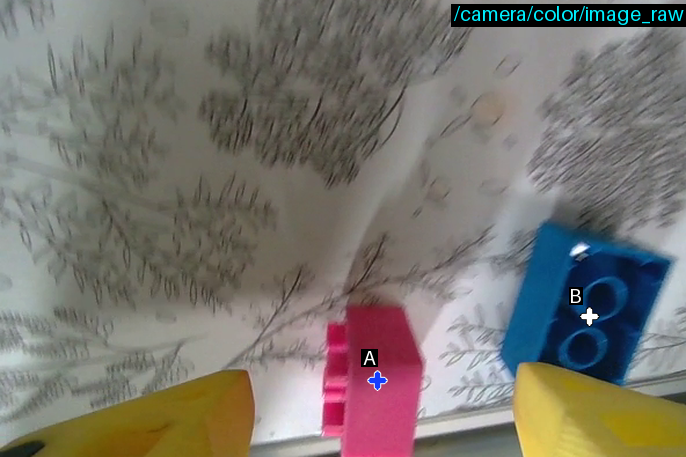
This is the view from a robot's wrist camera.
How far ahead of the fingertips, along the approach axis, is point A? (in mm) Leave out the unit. 17
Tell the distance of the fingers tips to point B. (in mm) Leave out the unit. 68
